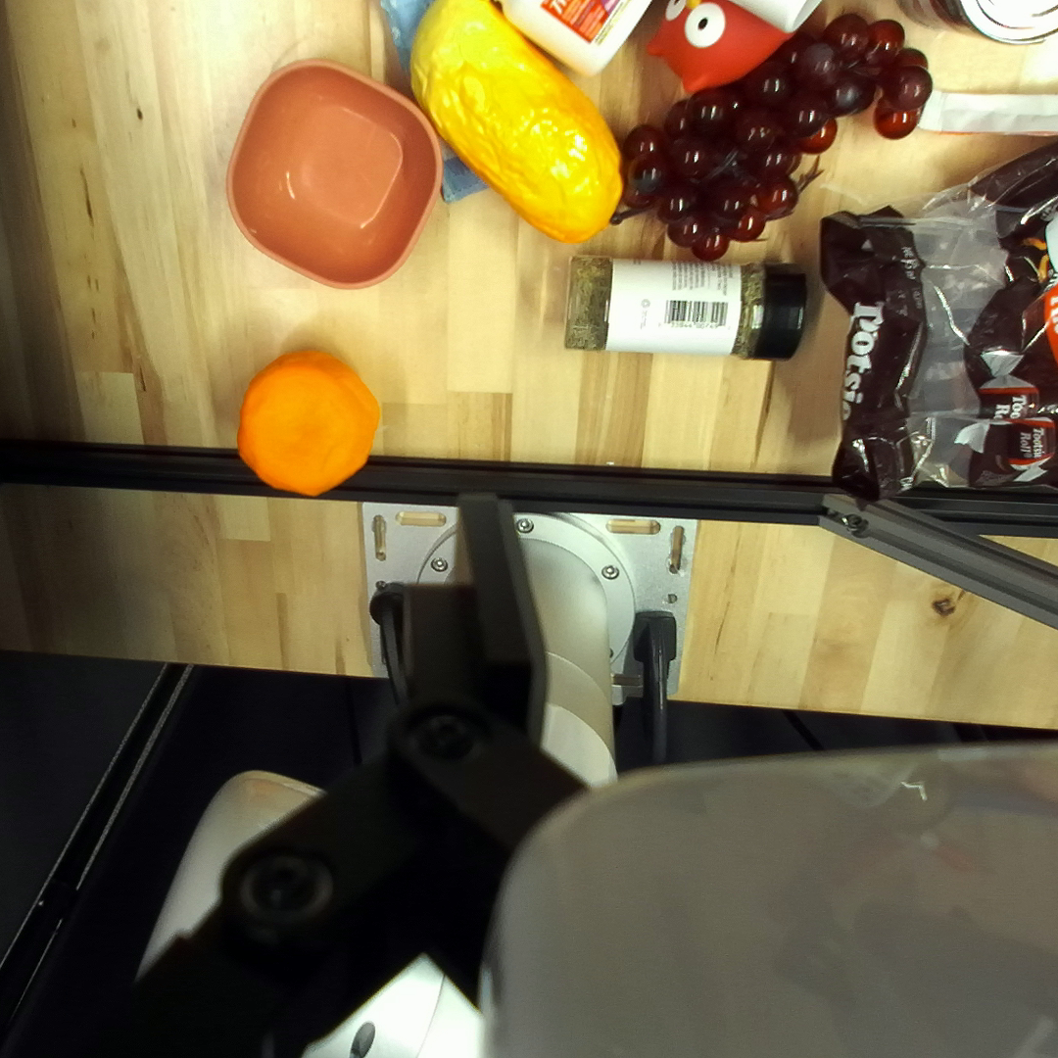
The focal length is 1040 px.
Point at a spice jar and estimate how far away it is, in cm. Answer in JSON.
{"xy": [649, 307], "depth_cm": 47.3}
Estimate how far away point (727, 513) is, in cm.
55.1
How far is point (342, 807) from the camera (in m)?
0.101
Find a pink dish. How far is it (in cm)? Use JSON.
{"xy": [336, 167], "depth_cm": 49.7}
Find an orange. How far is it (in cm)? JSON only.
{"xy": [311, 406], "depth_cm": 51.7}
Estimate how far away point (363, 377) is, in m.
0.563
